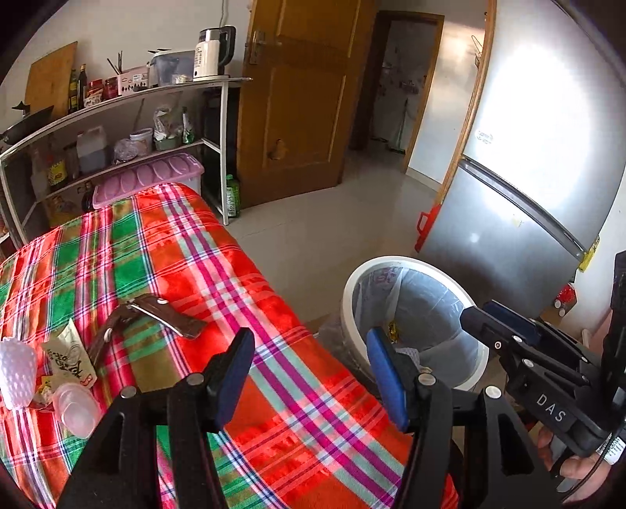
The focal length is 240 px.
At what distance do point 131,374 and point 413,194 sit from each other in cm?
218.4

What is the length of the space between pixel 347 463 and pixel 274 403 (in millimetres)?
72

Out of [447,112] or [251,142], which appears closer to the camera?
[251,142]

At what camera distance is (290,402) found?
162 millimetres

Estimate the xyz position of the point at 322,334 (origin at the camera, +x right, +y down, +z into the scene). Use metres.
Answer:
(0.020, 0.094, 0.342)

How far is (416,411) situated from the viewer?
62mm

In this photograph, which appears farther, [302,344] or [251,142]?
[251,142]

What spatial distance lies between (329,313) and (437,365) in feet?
1.82

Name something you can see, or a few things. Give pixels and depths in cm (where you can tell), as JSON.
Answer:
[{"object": "shelving", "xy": [117, 102]}, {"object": "white dimpled cup", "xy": [16, 372]}, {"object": "dark wrapper", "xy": [157, 319], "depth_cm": 18.1}, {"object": "plaid worktop", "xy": [243, 274], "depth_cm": 25.0}, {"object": "fridge", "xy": [528, 196]}, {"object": "open tiled floor", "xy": [352, 219], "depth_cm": 139.3}]

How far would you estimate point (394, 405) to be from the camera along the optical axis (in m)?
0.07

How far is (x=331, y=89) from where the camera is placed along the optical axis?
3.581ft

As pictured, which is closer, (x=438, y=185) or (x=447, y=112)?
(x=447, y=112)

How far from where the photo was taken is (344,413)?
160 millimetres

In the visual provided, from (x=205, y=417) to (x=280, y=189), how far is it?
1.40 meters

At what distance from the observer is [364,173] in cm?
205.1

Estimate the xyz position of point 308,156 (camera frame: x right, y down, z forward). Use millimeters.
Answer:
(-4, -678, 1335)

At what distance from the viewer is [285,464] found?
12.6 cm

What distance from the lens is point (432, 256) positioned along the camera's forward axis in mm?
731
